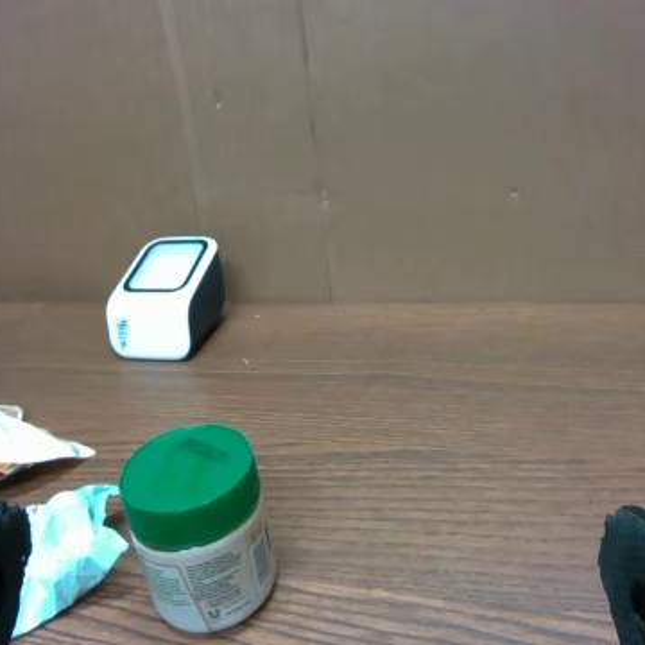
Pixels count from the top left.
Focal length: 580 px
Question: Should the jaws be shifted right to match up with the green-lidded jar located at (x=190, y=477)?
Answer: No

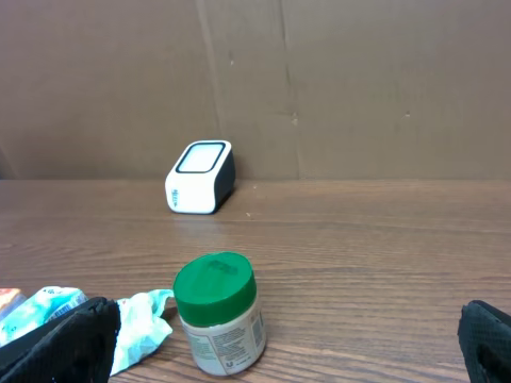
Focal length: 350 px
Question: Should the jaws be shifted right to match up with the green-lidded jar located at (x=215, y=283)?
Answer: No

